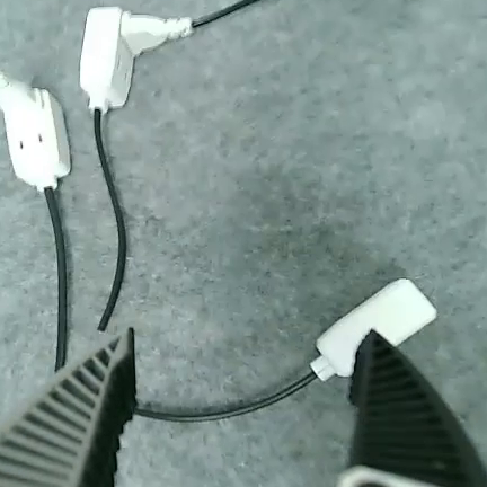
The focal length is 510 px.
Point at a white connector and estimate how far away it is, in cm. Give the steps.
Location: (398, 310)
Edges: (314, 372), (422, 294)
Apparent size = sqrt((422 - 314)^2 + (372 - 294)^2) = 133 px
Actual size ≈ 5.5 cm
Distance from the camera = focal length * actual size / apparent size = 510 * 5.5 / 133 = 21.1 cm
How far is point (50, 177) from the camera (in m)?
0.25
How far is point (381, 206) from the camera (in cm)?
22.7
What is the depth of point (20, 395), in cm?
25.1
